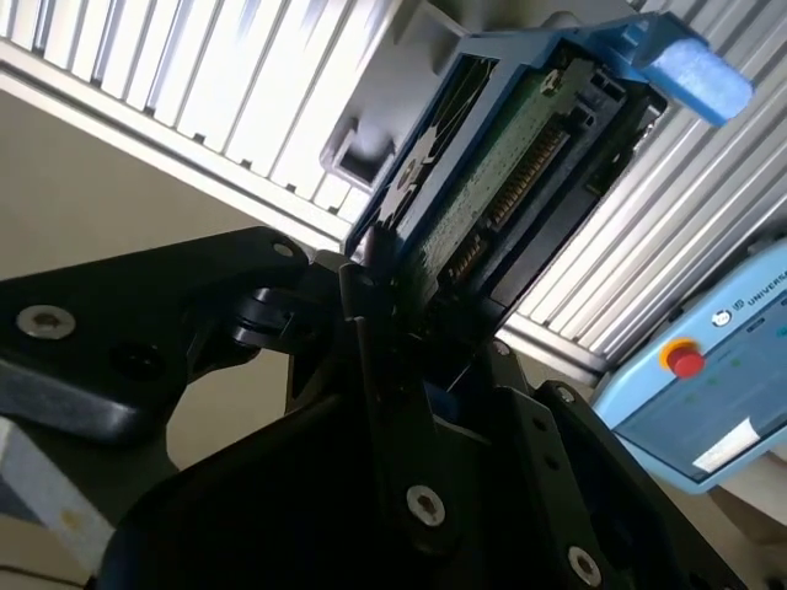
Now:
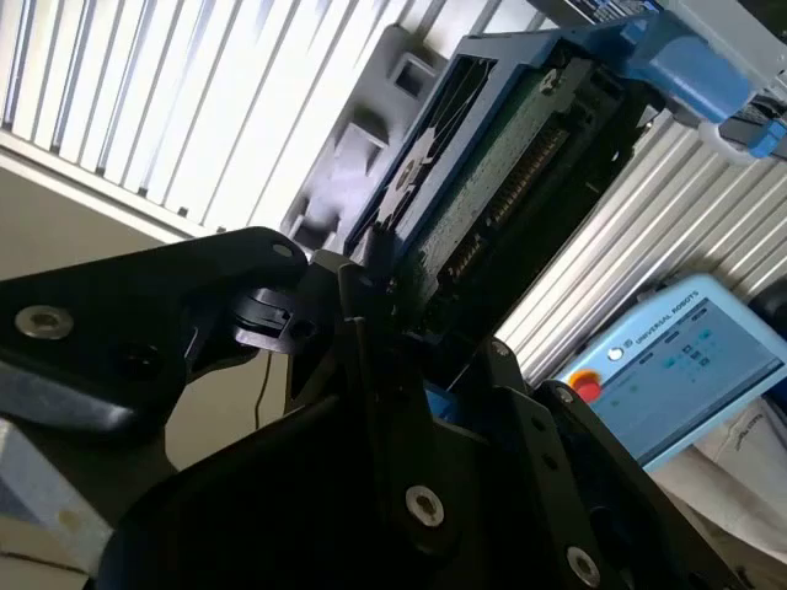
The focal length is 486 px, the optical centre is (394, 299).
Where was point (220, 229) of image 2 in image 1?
[245, 163]
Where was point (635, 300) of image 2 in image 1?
[746, 252]
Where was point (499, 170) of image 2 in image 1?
on the gripper
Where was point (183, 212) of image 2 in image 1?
[200, 138]
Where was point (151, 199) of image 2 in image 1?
[160, 120]
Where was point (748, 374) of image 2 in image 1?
out of view
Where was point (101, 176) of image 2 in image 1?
[98, 88]
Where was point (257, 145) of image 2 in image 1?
[296, 47]
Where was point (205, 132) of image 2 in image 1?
[231, 28]
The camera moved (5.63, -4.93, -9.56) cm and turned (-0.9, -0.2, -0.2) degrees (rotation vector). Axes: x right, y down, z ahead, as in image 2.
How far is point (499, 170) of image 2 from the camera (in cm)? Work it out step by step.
In image 1: it moves with the camera, so can't triangulate
Estimated depth ≈ 10.6 cm
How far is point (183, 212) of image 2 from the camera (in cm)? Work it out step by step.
In image 1: (200, 138)
Lens distortion: small
With the camera's turn undone = (200, 138) rotated by (0.9, 0.2, 0.2) degrees = (202, 129)
Parallax in y = 129 − 212 = -83 px
Pixels from centre = 129 − 299 = -170 px
Depth = (focal length × move down − pixels from centre × move ahead) / parallax = (486 × (-4.93) − (-170) × (-9.56)) / (-83) = (-2395.98 − 1625.2) / (-83) = -4021.18 / (-83) = 48.4 cm
